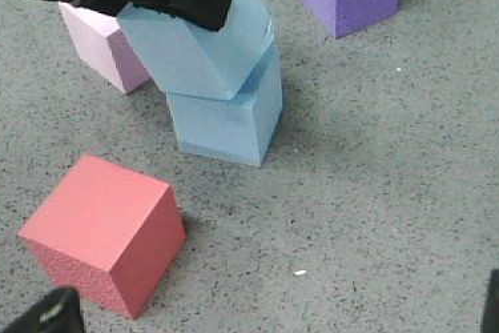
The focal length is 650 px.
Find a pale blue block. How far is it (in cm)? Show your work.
Pixel: (192, 60)
Edge pixels: (146, 69), (265, 8)
Apparent size = sqrt((265 - 146)**2 + (69 - 8)**2) = 134 px
Physical size ~ 7.9 cm
Depth = focal length * physical size / apparent size = 650 * 7.9 / 134 = 38.3 cm
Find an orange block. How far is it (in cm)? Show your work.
Pixel: (105, 236)
Edge pixels: (50, 196), (167, 268)
Apparent size = sqrt((167 - 50)**2 + (268 - 196)**2) = 137 px
Physical size ~ 8.1 cm
Depth = focal length * physical size / apparent size = 650 * 8.1 / 137 = 38.4 cm
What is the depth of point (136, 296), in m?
0.378
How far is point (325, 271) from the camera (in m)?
0.401
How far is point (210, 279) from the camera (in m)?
0.401
